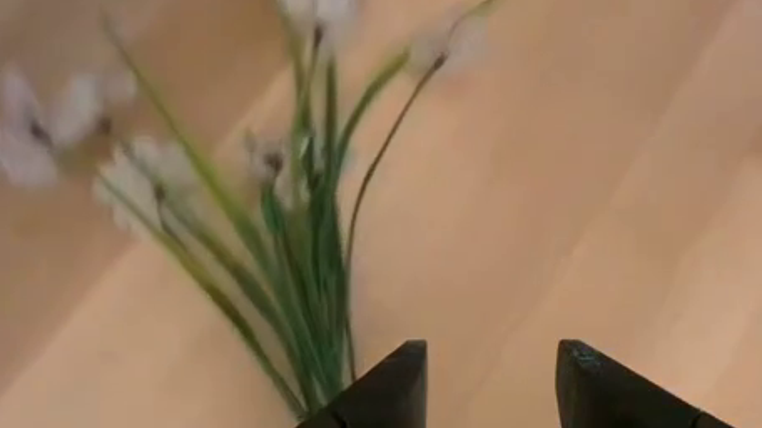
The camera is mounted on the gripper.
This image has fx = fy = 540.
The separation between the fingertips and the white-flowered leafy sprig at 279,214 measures 137 millimeters.
